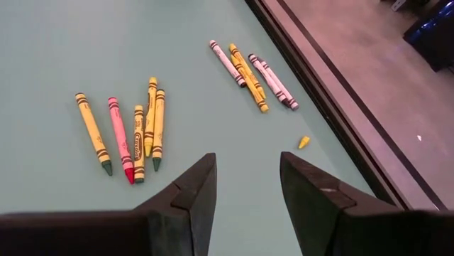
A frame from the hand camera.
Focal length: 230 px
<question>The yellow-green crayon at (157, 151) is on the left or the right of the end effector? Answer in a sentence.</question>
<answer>Relative to the gripper, the yellow-green crayon at (157, 151) is on the left.</answer>
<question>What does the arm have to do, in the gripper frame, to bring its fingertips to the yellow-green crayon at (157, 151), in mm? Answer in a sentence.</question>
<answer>Using the gripper's own axes, the move from the fingertips to the yellow-green crayon at (157, 151) is 78 mm to the left, 44 mm down and 105 mm forward.</answer>
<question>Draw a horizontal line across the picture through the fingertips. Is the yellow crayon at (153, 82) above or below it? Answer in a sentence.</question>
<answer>The yellow crayon at (153, 82) appears above the fingertips in the picture.</answer>
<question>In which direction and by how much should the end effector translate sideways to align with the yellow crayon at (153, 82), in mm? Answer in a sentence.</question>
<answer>To be in line with the yellow crayon at (153, 82), the fingertips should slide 93 mm to the left.</answer>
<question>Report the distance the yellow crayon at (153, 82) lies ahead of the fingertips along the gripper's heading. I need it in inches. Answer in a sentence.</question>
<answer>To be level with the yellow crayon at (153, 82), the gripper must still advance 6.5 in.</answer>
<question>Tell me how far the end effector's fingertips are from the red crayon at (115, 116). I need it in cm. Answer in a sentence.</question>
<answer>The distance from the fingertips to the red crayon at (115, 116) is 17.4 cm.</answer>
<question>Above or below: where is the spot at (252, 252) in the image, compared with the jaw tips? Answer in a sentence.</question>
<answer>The spot at (252, 252) appears below the jaw tips in the image.</answer>
